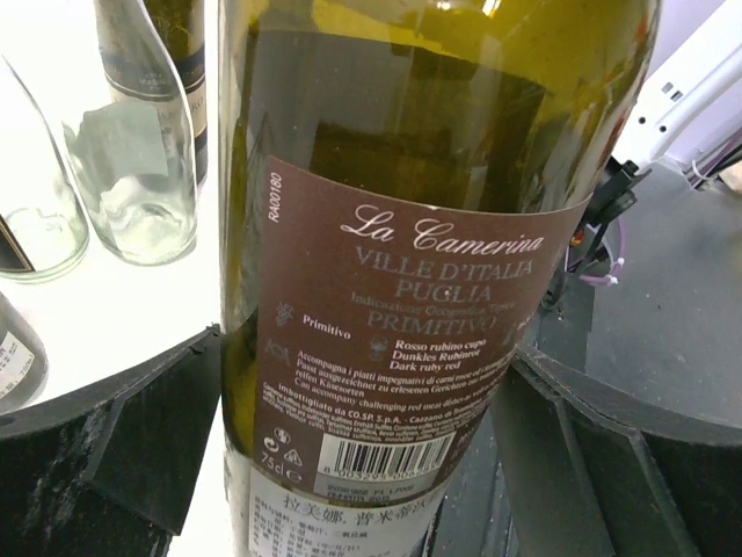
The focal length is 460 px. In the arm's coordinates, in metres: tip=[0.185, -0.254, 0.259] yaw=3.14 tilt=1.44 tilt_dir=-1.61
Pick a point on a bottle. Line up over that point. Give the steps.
Bottle: at (413, 144)
Spot straight below the gripper: (354, 341)
Gap right in the image ≈ -0.013 m, ignoring height (the point only appears right of the landing spot because of the viewpoint)
Gap up in the image ≈ -0.011 m, ignoring height (the point only appears above the landing spot because of the viewpoint)
Image right, in the arm's axes = (cos(yaw), sin(yaw)) = (cos(3.14), sin(3.14)) = (-1.000, 0.002)
Image up, in the arm's axes = (-sin(yaw), cos(yaw)) = (-0.002, -1.000)
Move = gap right × image right + gap up × image up = -0.013 × (-1.000, 0.002) + (-0.011) × (-0.002, -1.000) = (0.013, 0.011) m
New position = tip + move = (0.185, -0.254) + (0.013, 0.011) = (0.198, -0.243) m
Length of the move = √(0.013² + 0.011²) = 0.017 m
Lined up before moving (within 0.02 m)? 0.017 < 0.02, so yes
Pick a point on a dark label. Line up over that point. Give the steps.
Dark label: at (398, 304)
Spot straight below the gripper: (354, 341)
Gap right in the image ≈ -0.009 m, ignoring height (the point only appears right of the landing spot because of the viewpoint)
Gap up in the image ≈ -0.026 m, ignoring height (the point only appears above the landing spot because of the viewpoint)
Image right, in the arm's axes = (cos(yaw), sin(yaw)) = (cos(3.14), sin(3.14)) = (-1.000, 0.002)
Image up, in the arm's axes = (-sin(yaw), cos(yaw)) = (-0.002, -1.000)
Move = gap right × image right + gap up × image up = -0.009 × (-1.000, 0.002) + (-0.026) × (-0.002, -1.000) = (0.009, 0.026) m
New position = tip + move = (0.185, -0.254) + (0.009, 0.026) = (0.194, -0.228) m
Length of the move = √(0.009² + 0.026²) = 0.028 m
Lined up before moving (within 0.02 m)? 0.028 ≥ 0.02, so no
